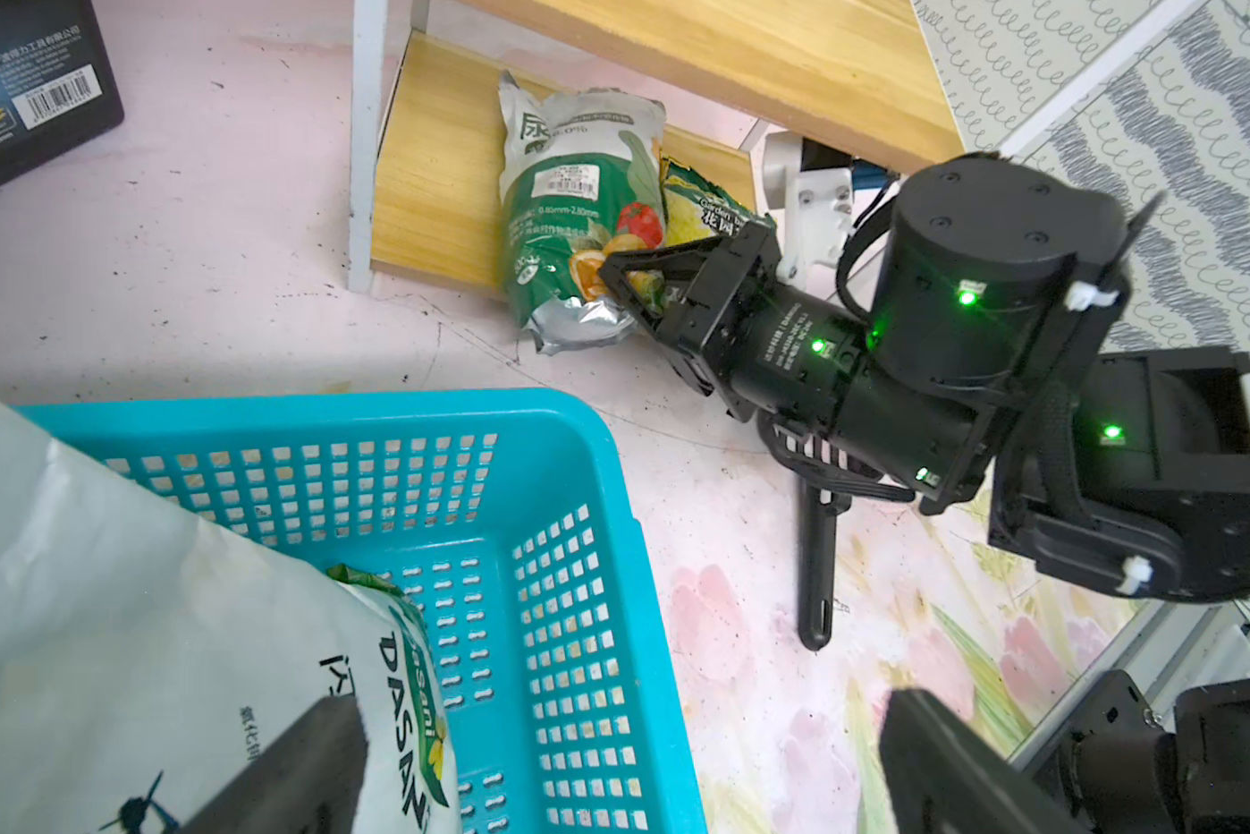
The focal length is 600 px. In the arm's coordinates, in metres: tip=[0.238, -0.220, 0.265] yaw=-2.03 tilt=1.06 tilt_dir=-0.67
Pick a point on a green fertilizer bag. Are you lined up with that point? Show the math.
Green fertilizer bag: at (581, 208)
Where the gripper would land if it went straight down: (462, 763)
Offset right in the picture: about 0.026 m
Offset up in the picture: about 0.265 m
Picture right, in the arm's axes = (cos(yaw), sin(yaw)) = (cos(-2.03), sin(-2.03)) = (-0.443, -0.896)
Picture up, in the arm's axes = (-sin(yaw), cos(yaw)) = (0.896, -0.443)
Move = offset right * picture right + offset up * picture up = 0.026 * (-0.443, -0.896) + 0.265 * (0.896, -0.443) = (0.226, -0.141) m
New position = tip + move = (0.238, -0.220) + (0.226, -0.141) = (0.464, -0.361) m
Length of the move = sqrt(0.226^2 + (-0.141)^2) = 0.266 m
Lined up (within 0.02 m)? 0.266 >= 0.02, so no
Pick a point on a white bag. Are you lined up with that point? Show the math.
White bag: at (54, 607)
Where the gripper would land if it went straight down: (462, 763)
Offset right in the picture: about -0.104 m
Offset up in the picture: about 0.023 m
Picture right, in the arm's axes = (cos(yaw), sin(yaw)) = (cos(-2.03), sin(-2.03)) = (-0.443, -0.896)
Picture up, in the arm's axes = (-sin(yaw), cos(yaw)) = (0.896, -0.443)
Move = offset right * picture right + offset up * picture up = -0.104 * (-0.443, -0.896) + 0.023 * (0.896, -0.443) = (0.067, 0.083) m
New position = tip + move = (0.238, -0.220) + (0.067, 0.083) = (0.305, -0.137) m
Length of the move = sqrt(0.067^2 + 0.083^2) = 0.107 m
Lined up (within 0.02 m)? 0.107 >= 0.02, so no
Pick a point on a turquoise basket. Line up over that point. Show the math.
Turquoise basket: at (334, 409)
Where the gripper would land if it went straight down: (462, 763)
Offset right in the picture: about -0.073 m
Offset up in the picture: about 0.114 m
Picture right, in the arm's axes = (cos(yaw), sin(yaw)) = (cos(-2.03), sin(-2.03)) = (-0.443, -0.896)
Picture up, in the arm's axes = (-sin(yaw), cos(yaw)) = (0.896, -0.443)
Move = offset right * picture right + offset up * picture up = -0.073 * (-0.443, -0.896) + 0.114 * (0.896, -0.443) = (0.134, 0.015) m
New position = tip + move = (0.238, -0.220) + (0.134, 0.015) = (0.372, -0.205) m
Length of the move = sqrt(0.134^2 + 0.015^2) = 0.135 m
Lined up to begin with (within 0.02 m)? 0.135 >= 0.02, so no
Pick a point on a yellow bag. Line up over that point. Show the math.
Yellow bag: at (702, 203)
Where the gripper would land if it went straight down: (462, 763)
Offset right in the picture: about 0.126 m
Offset up in the picture: about 0.337 m
Picture right, in the arm's axes = (cos(yaw), sin(yaw)) = (cos(-2.03), sin(-2.03)) = (-0.443, -0.896)
Picture up, in the arm's axes = (-sin(yaw), cos(yaw)) = (0.896, -0.443)
Move = offset right * picture right + offset up * picture up = 0.126 * (-0.443, -0.896) + 0.337 * (0.896, -0.443) = (0.246, -0.262) m
New position = tip + move = (0.238, -0.220) + (0.246, -0.262) = (0.484, -0.482) m
Length of the move = sqrt(0.246^2 + (-0.262)^2) = 0.359 m
Lined up to begin with (within 0.02 m)? 0.359 >= 0.02, so no
